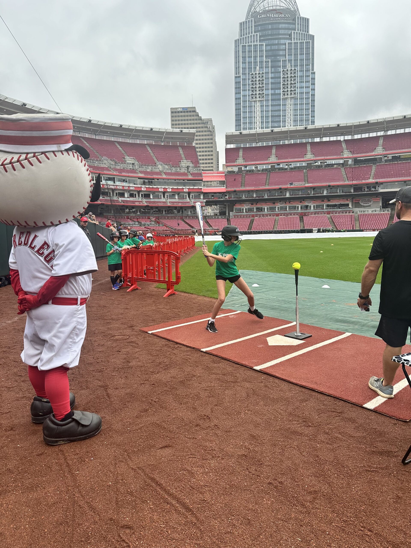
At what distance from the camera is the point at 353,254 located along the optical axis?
19719 mm

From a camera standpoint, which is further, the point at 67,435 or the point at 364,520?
the point at 67,435

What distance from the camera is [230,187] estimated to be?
67562 mm

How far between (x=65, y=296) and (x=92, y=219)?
19240 mm

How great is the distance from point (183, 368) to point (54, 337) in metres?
2.27

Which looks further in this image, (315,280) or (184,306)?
(315,280)

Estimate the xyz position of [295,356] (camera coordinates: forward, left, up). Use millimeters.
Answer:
(5062, -1365, -1261)

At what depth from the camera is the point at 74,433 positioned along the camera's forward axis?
3.06 m

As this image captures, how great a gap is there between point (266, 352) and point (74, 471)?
3310 millimetres

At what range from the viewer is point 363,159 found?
220 ft

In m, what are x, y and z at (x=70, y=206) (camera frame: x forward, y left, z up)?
(2.93, 1.19, 0.59)

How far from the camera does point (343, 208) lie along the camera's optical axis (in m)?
64.0

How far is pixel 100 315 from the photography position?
26.5ft

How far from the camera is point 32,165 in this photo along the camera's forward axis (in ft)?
8.95

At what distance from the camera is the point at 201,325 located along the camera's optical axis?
6.85 meters

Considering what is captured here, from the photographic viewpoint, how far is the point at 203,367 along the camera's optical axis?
4758 mm

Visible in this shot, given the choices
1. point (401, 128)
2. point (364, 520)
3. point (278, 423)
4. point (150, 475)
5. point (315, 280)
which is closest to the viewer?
point (364, 520)

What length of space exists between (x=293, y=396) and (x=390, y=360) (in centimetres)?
113

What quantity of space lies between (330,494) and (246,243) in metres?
33.2

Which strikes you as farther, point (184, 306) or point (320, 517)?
point (184, 306)

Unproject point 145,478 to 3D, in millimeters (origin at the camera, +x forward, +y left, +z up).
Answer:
(2568, 466, -1578)

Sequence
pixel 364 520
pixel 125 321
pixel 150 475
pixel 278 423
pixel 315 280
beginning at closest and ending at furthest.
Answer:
pixel 364 520 < pixel 150 475 < pixel 278 423 < pixel 125 321 < pixel 315 280

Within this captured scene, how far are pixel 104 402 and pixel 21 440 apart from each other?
92 centimetres
